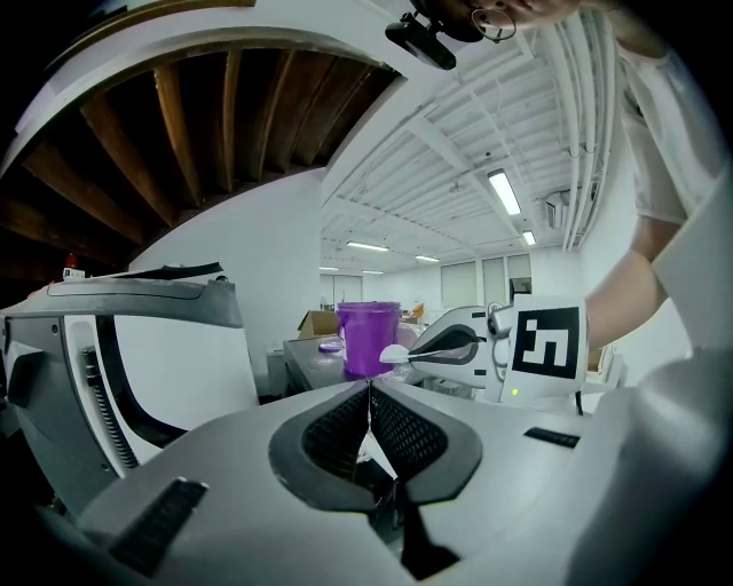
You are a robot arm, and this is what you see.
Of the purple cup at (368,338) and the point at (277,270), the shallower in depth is the purple cup at (368,338).
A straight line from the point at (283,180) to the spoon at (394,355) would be 1.9 metres long.
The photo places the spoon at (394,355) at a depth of 0.2 metres.
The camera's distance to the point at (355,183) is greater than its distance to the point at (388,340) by 1.8 metres.
